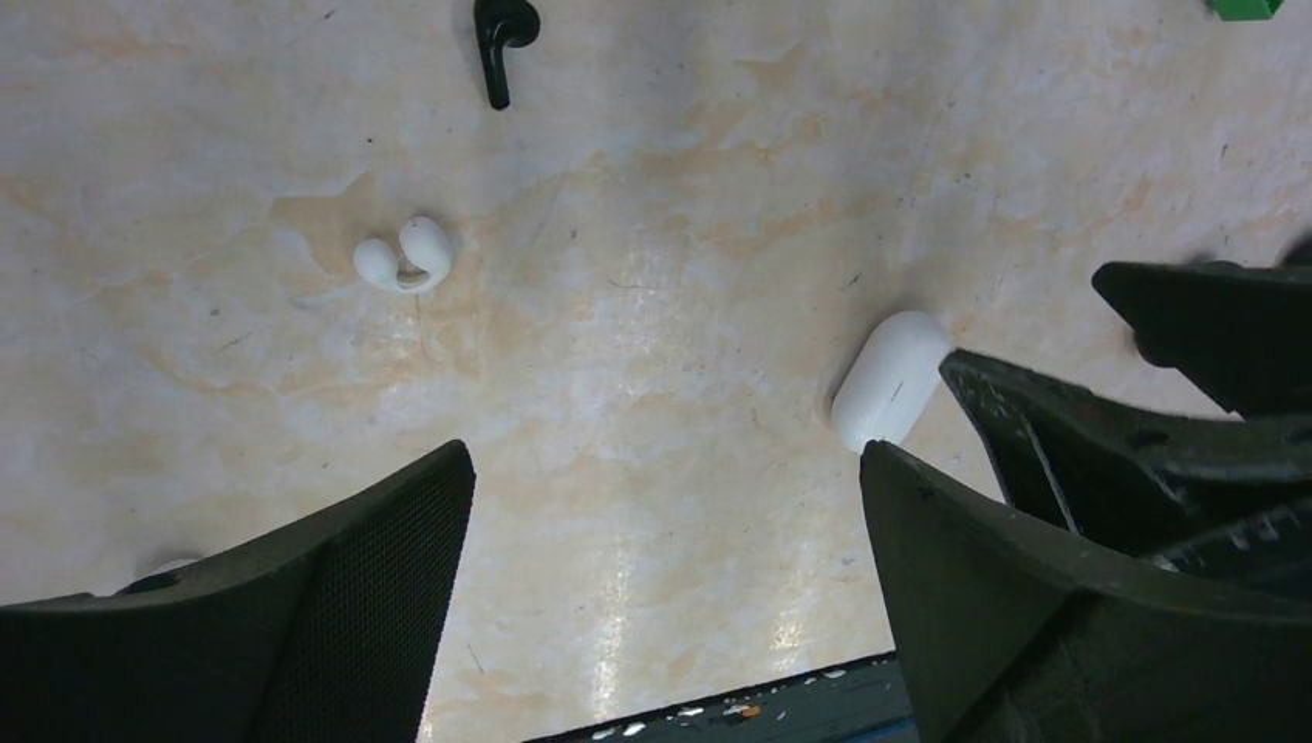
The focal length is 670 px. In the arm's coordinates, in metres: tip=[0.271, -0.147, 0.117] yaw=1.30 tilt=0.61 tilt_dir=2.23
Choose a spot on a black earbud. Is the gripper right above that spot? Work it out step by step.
Black earbud: at (517, 30)
Where the gripper would land: (554, 322)
Offset right in the image ≈ -0.009 m
Offset up in the image ≈ 0.092 m
Image right, in the arm's axes = (cos(yaw), sin(yaw)) = (cos(1.30), sin(1.30)) = (0.267, 0.964)
Image up, in the arm's axes = (-sin(yaw), cos(yaw)) = (-0.964, 0.267)
Move = offset right * image right + offset up * image up = -0.009 * (0.267, 0.964) + 0.092 * (-0.964, 0.267) = (-0.091, 0.016) m
Goal = tip + move = (0.271, -0.147) + (-0.091, 0.016) = (0.180, -0.131) m
Distance to move = sqrt((-0.091)^2 + 0.016^2) = 0.092 m
Lined up (within 0.02 m)? 0.092 >= 0.02, so no
